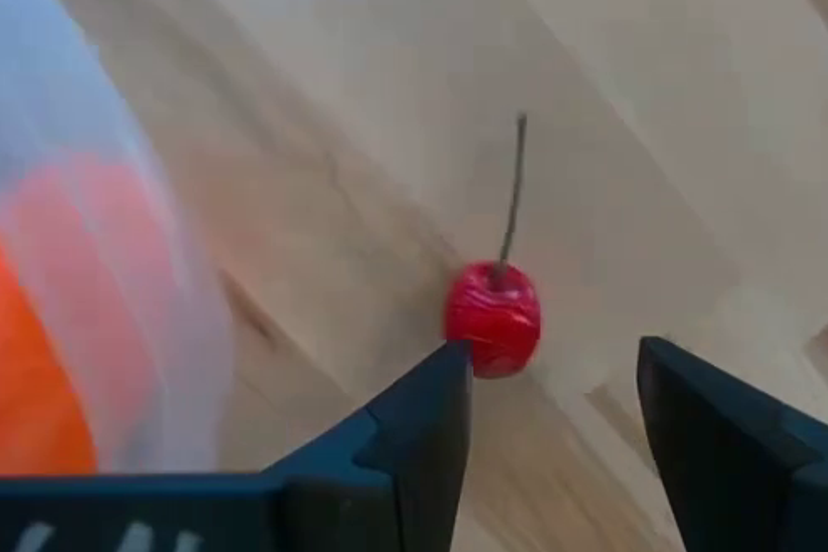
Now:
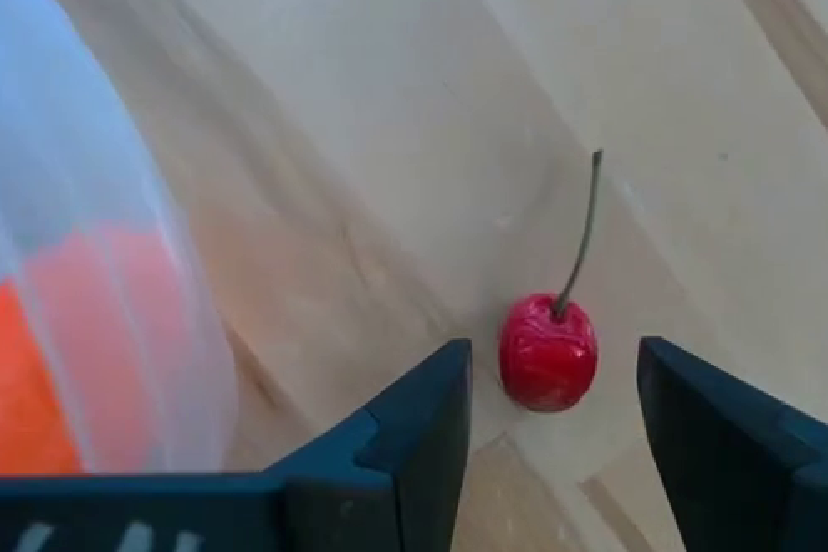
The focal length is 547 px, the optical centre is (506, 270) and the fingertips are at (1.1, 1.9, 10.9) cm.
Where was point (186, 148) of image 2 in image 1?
[162, 86]
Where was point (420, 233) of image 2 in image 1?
[408, 163]
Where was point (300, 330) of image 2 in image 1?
[293, 267]
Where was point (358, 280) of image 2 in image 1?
[349, 213]
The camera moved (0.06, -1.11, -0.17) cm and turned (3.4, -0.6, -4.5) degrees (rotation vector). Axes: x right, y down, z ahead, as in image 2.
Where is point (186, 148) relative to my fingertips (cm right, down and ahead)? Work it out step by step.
Same point in image 1: (162, 86)
Lens distortion: small
Corrected for the turn = (162, 86) rotated by (-3.4, 0.6, 4.5) degrees = (190, 97)
Parallax in y = 97 − 148 = -51 px
Pixels from centre = 97 − 270 = -173 px
Depth = (focal length × move down − pixels from centre × move ahead) / parallax = (547 × (-1.11) − (-173) × (-0.17)) / (-51) = (-607.17 − 29.41) / (-51) = -636.58 / (-51) = 12.5 cm
Right of the camera = (x − centre x) × depth / focal length = (186 − 506) × 12.5 / 547 = -7.3 cm
Down from the camera = (y − centre y) × depth / focal length = (148 − 270) × 12.5 / 547 = -2.8 cm
Offset = (right, down, depth) − fingertips = (-7.3, -2.8, 12.5) − (1.1, 1.9, 10.9) = (-8.4, -4.7, 1.6) cm
If I closed now, would that point be between the fingertips? no
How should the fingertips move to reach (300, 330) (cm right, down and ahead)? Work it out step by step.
Same point in image 1: (293, 267)
Lens distortion: small
Corrected for the turn = (293, 267) rotated by (-3.4, 0.6, 4.5) degrees = (299, 283)
Parallax in y = 283 − 330 = -47 px
Pixels from centre = 283 − 270 = 13 px
Depth = (focal length × move down − pixels from centre × move ahead) / parallax = (547 × (-1.11) − 13 × (-0.17)) / (-47) = (-607.17 − (-2.21)) / (-47) = -604.96 / (-47) = 12.9 cm
Right of the camera = (x − centre x) × depth / focal length = (300 − 506) × 12.9 / 547 = -4.9 cm
Down from the camera = (y − centre y) × depth / focal length = (330 − 270) × 12.9 / 547 = 1.4 cm
Offset = (right, down, depth) − fingertips = (-4.9, 1.4, 12.9) − (1.1, 1.9, 10.9) = (-6.0, -0.5, 2.0) cm
If I closed now, would that point be between the fingertips? no
